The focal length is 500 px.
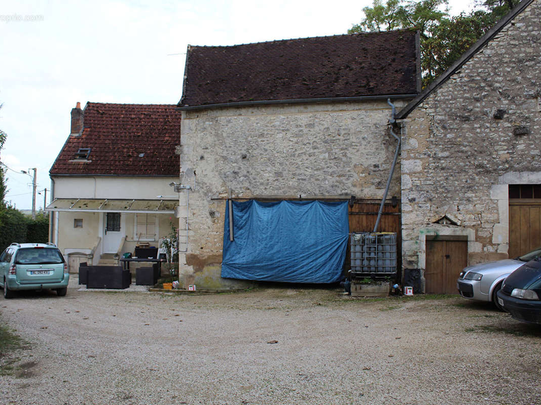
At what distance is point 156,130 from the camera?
2310 centimetres

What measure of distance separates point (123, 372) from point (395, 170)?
10773 mm

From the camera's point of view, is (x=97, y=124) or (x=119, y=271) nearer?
(x=119, y=271)

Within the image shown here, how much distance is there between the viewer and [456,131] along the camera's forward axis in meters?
13.7

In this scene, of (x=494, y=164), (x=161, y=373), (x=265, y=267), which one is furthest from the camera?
(x=265, y=267)

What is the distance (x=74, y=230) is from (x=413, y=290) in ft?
49.3

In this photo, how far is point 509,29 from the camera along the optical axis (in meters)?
13.4

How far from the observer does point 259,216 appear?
1596cm

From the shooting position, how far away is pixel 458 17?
2317 cm

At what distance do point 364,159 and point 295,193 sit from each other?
2.37 m

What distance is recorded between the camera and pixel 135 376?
6314 millimetres

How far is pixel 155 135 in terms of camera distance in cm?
2288

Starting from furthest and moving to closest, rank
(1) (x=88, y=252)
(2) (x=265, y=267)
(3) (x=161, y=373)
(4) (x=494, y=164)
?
1. (1) (x=88, y=252)
2. (2) (x=265, y=267)
3. (4) (x=494, y=164)
4. (3) (x=161, y=373)

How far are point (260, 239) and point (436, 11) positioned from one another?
16.7 m

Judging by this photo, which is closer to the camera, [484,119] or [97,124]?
[484,119]

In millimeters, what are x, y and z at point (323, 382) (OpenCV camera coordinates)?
(632, 2169, 6016)

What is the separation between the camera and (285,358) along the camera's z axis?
719 cm

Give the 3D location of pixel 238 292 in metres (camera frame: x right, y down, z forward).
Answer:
(-1.03, 2.85, 15.83)

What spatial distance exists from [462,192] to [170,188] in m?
12.5

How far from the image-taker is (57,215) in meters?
21.9

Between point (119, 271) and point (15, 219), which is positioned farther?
point (15, 219)

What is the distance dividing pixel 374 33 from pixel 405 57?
78.1 inches

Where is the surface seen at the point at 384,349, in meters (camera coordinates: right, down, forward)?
(1.71, 2.20, 7.55)
